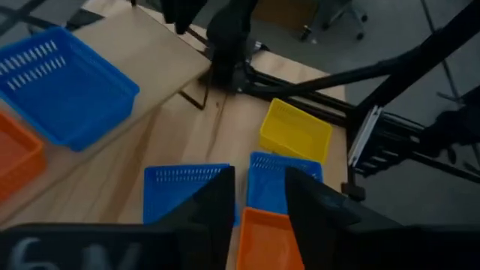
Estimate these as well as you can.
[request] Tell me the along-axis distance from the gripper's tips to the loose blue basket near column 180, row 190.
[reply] about 29.8 centimeters
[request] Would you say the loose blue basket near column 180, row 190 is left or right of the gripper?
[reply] left
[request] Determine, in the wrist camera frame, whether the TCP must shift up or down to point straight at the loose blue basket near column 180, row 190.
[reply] down
